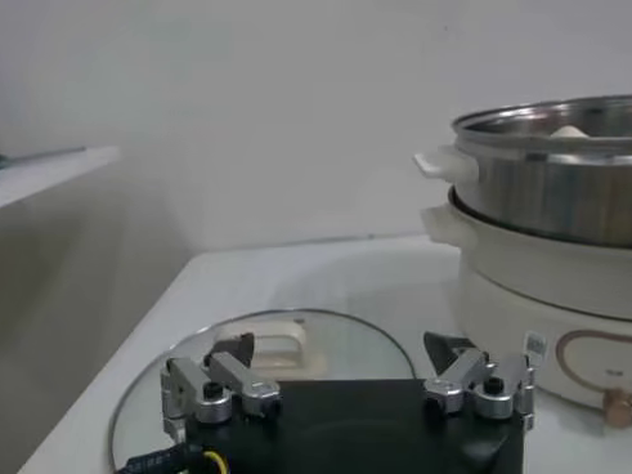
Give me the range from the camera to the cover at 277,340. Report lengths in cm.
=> 39.0
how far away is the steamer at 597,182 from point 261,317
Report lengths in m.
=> 0.386
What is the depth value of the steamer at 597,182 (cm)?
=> 27.1
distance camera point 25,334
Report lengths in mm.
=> 842
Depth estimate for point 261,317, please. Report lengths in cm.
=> 53.1
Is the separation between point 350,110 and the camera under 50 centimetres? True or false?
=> false
